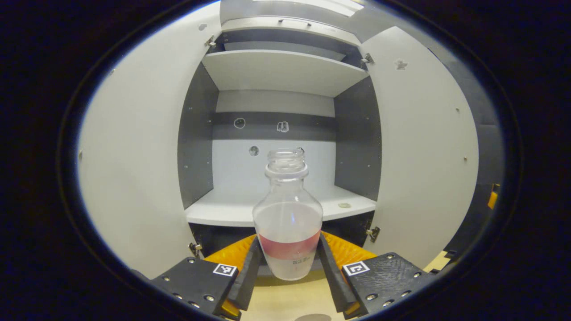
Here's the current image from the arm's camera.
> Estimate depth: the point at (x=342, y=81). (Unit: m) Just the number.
0.403
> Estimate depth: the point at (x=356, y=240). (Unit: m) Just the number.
0.378
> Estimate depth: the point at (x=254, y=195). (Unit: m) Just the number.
0.451
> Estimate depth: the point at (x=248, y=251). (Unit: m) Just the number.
0.097
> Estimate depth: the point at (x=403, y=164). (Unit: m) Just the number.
0.246
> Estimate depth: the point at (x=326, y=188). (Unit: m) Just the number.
0.543
